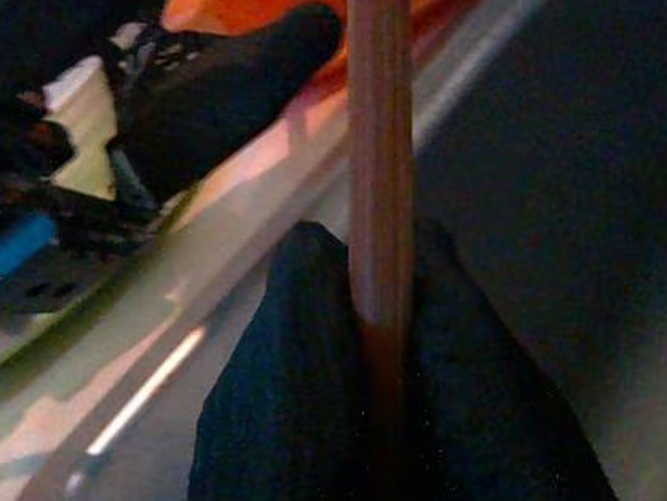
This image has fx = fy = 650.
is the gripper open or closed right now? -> It looks closed around a brown, stick-like object.
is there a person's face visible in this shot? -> No, there's no face in view.
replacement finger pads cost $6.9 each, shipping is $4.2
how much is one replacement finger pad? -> $6.9 each
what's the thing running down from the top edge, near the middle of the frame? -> It's a long, straight brown object that looks like a wooden stick or handle.
What is the distance between the camera and the spot at (361,337), in inches? -> Around 3.0 inches.
Tell me how far into the scene the spot at (378,112) sits, measured from the camera. (in inches) -> Around 3.3 inches.
I'm trying to figure out if the spot at (241,177) or the spot at (275,423) is closer to the camera. Which? -> The spot at (275,423).
